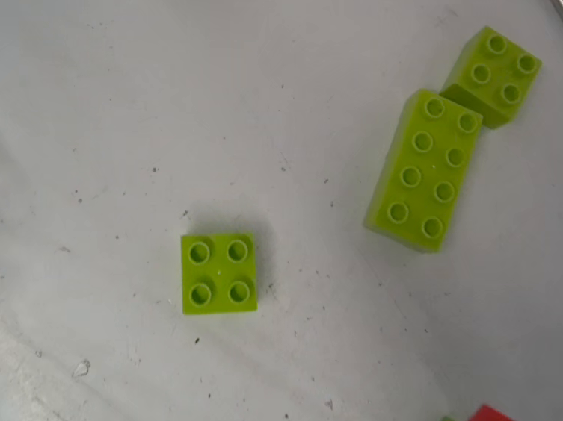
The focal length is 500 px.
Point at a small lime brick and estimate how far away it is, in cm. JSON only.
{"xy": [493, 73], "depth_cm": 23.2}
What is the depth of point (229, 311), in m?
0.21
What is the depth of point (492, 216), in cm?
24.2
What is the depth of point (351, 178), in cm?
23.9
